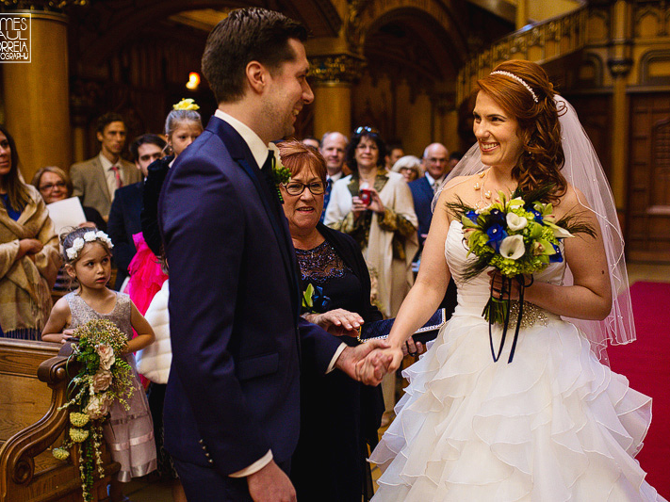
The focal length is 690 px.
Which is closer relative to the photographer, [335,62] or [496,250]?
[496,250]

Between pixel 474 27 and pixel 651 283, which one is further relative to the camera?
pixel 474 27

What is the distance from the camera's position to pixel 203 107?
12.7 metres

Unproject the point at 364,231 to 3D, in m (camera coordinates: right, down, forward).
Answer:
(0.21, -0.14, 4.86)

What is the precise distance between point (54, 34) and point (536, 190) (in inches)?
222

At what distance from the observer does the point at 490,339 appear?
2.26 metres

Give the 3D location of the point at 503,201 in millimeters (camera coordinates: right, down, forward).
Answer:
(505, -149, 2059)

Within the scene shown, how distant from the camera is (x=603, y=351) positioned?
2576 millimetres

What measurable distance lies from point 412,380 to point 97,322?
1342 mm

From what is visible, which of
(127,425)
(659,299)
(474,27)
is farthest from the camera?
(474,27)

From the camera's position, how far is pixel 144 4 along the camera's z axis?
8990 mm

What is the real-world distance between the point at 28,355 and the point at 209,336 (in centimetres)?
185

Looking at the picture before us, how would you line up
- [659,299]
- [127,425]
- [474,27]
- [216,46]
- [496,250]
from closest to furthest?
[216,46] < [496,250] < [127,425] < [659,299] < [474,27]

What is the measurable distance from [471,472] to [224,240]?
1150 mm

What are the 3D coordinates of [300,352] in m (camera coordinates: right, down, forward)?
(-0.09, 0.26, 1.75)

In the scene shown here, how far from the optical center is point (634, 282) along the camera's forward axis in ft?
34.9

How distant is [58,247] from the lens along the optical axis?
3.96 m

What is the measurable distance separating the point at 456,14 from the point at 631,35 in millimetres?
3261

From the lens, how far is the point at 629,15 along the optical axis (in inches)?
496

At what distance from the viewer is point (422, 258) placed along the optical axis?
8.22ft

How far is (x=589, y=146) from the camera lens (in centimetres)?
256

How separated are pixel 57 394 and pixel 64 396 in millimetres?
27

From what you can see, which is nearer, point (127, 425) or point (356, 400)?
point (356, 400)
